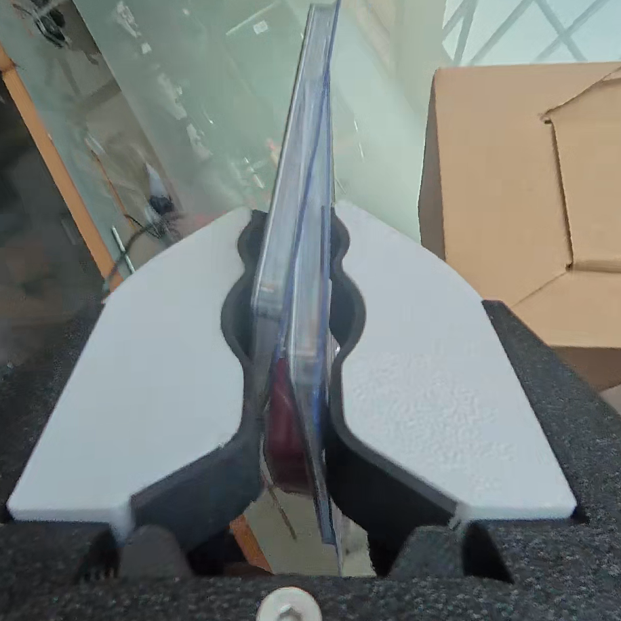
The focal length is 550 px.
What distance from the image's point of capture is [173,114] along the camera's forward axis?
3.044ft

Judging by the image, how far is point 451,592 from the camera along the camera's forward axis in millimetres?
56

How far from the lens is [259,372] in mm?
98

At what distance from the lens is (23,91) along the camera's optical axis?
99.1cm

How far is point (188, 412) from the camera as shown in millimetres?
76

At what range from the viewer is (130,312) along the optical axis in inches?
3.61

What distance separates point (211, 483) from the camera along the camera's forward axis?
72mm

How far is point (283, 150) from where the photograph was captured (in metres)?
0.107

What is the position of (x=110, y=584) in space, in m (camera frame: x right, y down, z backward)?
(-0.019, 0.026, -0.055)

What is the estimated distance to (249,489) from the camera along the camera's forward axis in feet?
0.262
